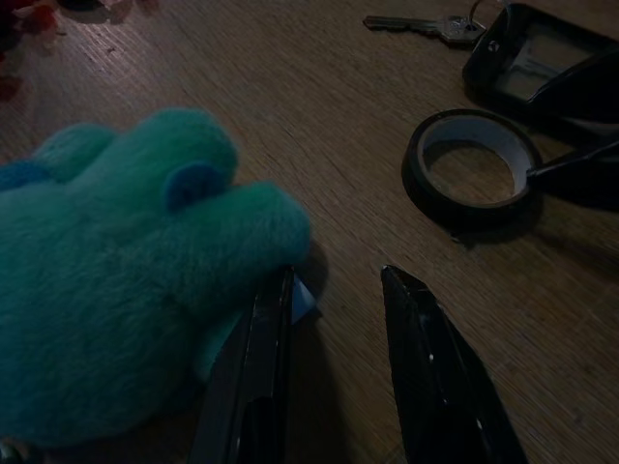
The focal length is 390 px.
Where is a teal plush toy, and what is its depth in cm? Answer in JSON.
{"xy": [126, 262], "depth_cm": 8.6}
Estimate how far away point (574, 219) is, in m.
0.139
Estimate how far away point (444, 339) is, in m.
0.078
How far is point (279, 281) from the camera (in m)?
0.097
